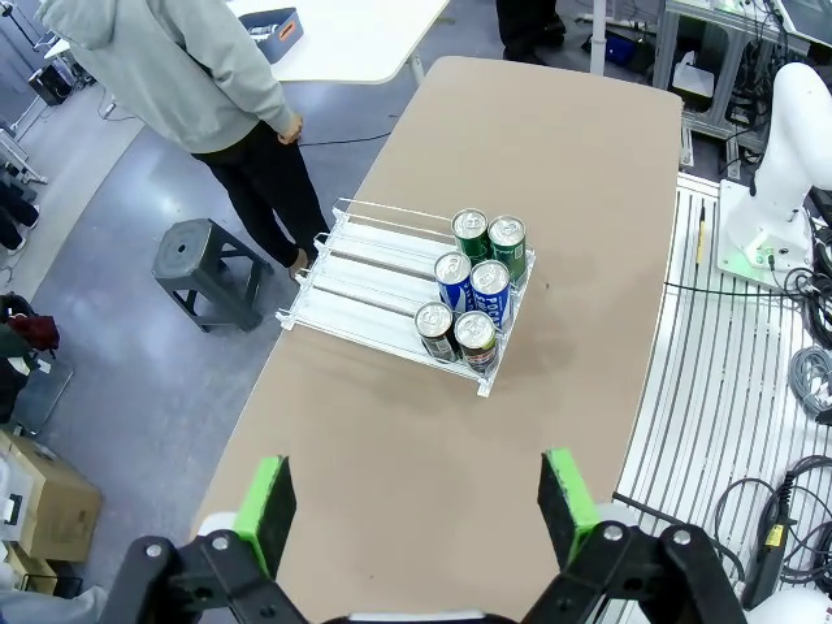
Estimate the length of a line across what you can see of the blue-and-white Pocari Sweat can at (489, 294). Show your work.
Actual size ≈ 4.8 cm
Edges: (473, 296), (509, 293)
Size in the image = √((509 − 473)² + (296 − 293)²) = 36 px
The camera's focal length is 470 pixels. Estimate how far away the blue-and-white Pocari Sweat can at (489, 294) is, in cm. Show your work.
Distance from the camera = focal length × actual size / size in the image = 470 × 4.8 / 36 = 62.7 cm
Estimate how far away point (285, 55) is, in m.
1.218
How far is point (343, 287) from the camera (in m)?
0.807
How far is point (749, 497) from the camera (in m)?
0.631
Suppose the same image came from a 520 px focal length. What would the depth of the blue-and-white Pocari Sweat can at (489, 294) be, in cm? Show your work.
Distance from the camera = focal length × actual size / size in the image = 520 × 4.8 / 36 = 69.3 cm
